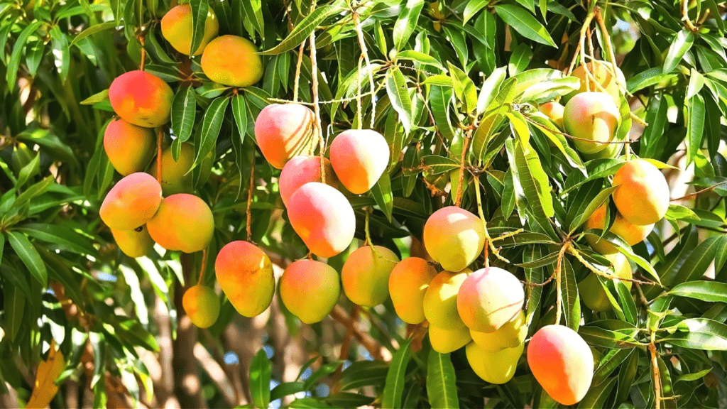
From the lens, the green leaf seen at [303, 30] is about 160 cm away.
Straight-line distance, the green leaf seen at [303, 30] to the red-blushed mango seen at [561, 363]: 59 cm.
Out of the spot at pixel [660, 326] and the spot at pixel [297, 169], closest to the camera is the spot at pixel [297, 169].
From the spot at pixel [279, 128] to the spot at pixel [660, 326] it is 68 cm.
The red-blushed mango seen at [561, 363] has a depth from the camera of 145 cm.
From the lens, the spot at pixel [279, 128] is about 155 cm away.
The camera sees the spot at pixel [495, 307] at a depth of 145 cm.
